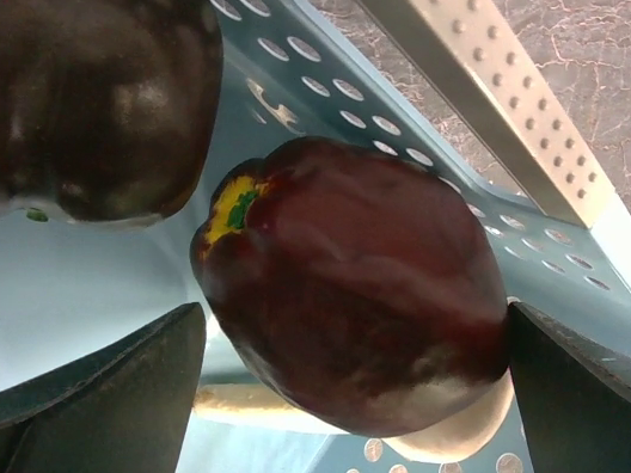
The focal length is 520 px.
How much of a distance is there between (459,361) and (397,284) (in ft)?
0.083

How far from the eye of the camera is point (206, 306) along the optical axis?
6.47 inches

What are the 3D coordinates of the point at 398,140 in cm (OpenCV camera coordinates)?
(2.2, -2.5, 13.3)

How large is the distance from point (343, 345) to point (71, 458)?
0.184ft

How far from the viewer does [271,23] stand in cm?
11.0

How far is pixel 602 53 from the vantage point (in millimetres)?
217

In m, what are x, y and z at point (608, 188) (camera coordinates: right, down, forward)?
(0.065, -0.011, 0.110)

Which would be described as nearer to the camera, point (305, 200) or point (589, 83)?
point (305, 200)

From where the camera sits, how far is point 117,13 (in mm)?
85

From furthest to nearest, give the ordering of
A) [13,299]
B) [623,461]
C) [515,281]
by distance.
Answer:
1. [515,281]
2. [13,299]
3. [623,461]

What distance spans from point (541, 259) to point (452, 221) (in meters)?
0.050

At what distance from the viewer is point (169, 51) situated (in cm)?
9.1

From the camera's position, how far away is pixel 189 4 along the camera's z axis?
0.095 m

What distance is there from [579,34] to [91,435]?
221 mm

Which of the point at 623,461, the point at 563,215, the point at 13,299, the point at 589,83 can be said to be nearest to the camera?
the point at 623,461

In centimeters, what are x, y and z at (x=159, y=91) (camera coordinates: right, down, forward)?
(-2.6, -2.5, 9.1)

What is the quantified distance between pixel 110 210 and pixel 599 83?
0.217 m

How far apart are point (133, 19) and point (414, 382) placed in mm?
92

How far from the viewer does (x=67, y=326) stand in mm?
147

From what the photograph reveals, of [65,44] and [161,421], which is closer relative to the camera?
[65,44]

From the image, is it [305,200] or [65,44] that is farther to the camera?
[305,200]

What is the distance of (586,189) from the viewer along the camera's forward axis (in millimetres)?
107

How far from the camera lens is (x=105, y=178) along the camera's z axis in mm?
90
